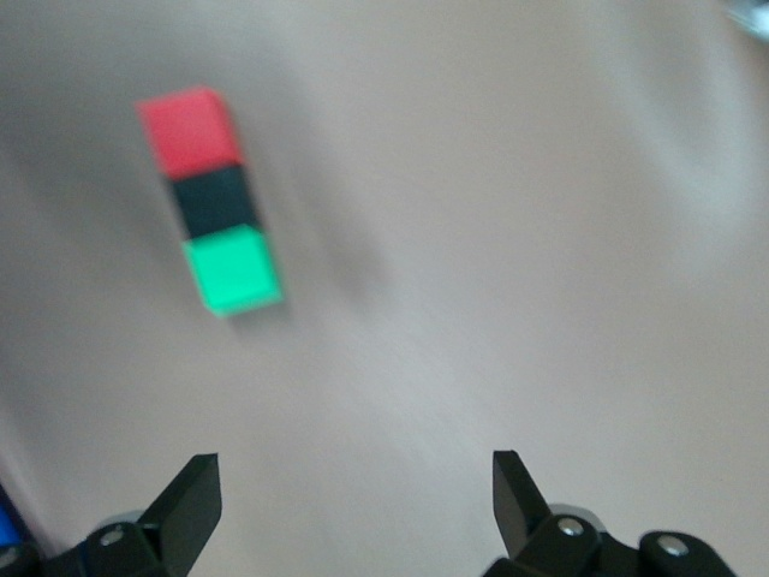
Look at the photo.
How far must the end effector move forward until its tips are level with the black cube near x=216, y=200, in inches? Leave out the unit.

2.8

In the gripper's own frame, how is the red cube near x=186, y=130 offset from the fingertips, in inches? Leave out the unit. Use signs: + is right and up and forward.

[-3.3, 5.0, 2.7]

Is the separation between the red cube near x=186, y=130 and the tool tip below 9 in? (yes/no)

Yes.

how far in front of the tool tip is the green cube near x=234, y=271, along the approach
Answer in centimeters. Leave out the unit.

7.3

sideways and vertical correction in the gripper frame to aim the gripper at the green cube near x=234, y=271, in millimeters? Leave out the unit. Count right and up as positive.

[-63, 61]

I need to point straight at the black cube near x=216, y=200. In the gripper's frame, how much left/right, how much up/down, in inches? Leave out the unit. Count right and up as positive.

[-2.8, 3.8]

